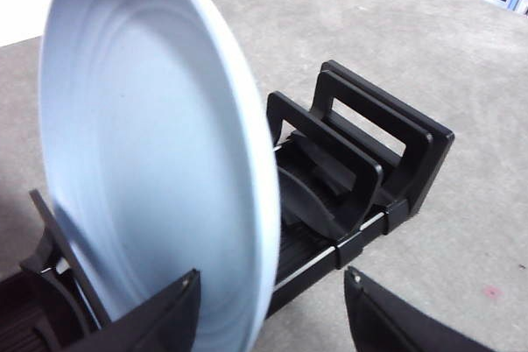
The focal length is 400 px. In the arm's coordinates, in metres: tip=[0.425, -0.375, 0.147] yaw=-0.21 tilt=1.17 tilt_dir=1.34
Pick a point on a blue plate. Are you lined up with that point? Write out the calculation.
Blue plate: pixel (153, 165)
Going straight down, the gripper lands at: (272, 281)
Gap right in the image: about -0.049 m
Gap up in the image: about 0.053 m
Image right, in the arm's axes = (cos(yaw), sin(yaw)) = (cos(-0.21), sin(-0.21)) = (0.978, -0.208)
Image up, in the arm's axes = (-sin(yaw), cos(yaw)) = (0.208, 0.978)
Move = gap right * image right + gap up * image up = -0.049 * (0.978, -0.208) + 0.053 * (0.208, 0.978) = (-0.037, 0.062) m
Target = tip + move = (0.425, -0.375) + (-0.037, 0.062) = (0.388, -0.313) m
Distance to move = sqrt((-0.037)^2 + 0.062^2) = 0.072 m
Lined up (within 0.02 m)? 0.072 >= 0.02, so no
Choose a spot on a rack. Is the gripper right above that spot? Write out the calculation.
Rack: pixel (397, 165)
Going straight down, the gripper lands at: (272, 281)
Gap right in the image: about 0.092 m
Gap up in the image: about 0.143 m
Image right, in the arm's axes = (cos(yaw), sin(yaw)) = (cos(-0.21), sin(-0.21)) = (0.978, -0.208)
Image up, in the arm's axes = (-sin(yaw), cos(yaw)) = (0.208, 0.978)
Move = gap right * image right + gap up * image up = 0.092 * (0.978, -0.208) + 0.143 * (0.208, 0.978) = (0.120, 0.121) m
Target = tip + move = (0.425, -0.375) + (0.120, 0.121) = (0.545, -0.254) m
Distance to move = sqrt(0.120^2 + 0.121^2) = 0.170 m
Lined up (within 0.02 m)? 0.170 >= 0.02, so no
